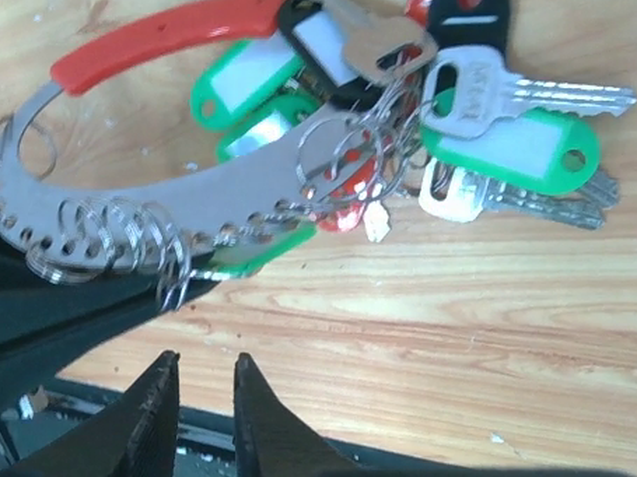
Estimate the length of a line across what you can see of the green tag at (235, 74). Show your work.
Real span ≈ 2.2 cm
Opposite edges: (219, 57), (261, 103)
Span in the image = sqrt((261 - 219)^2 + (103 - 57)^2) = 62 px
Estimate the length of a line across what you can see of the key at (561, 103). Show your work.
Real span ≈ 4.4 cm
Opposite edges: (455, 89), (623, 112)
Span in the image = sqrt((623 - 455)^2 + (112 - 89)^2) = 170 px
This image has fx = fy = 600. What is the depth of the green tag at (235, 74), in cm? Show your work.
Depth = focal length * real span / span in the image = 600 * 2.2 / 62 = 21.3 cm
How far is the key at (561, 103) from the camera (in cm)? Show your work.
Depth = focal length * real span / span in the image = 600 * 4.4 / 170 = 15.5 cm
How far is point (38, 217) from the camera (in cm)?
17.6
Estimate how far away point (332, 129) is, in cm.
16.5
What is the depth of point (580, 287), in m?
0.188
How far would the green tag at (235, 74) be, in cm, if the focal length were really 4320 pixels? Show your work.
Depth = focal length * real span / span in the image = 4320 * 2.2 / 62 = 153.3 cm
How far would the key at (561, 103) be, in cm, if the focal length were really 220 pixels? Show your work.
Depth = focal length * real span / span in the image = 220 * 4.4 / 170 = 5.7 cm
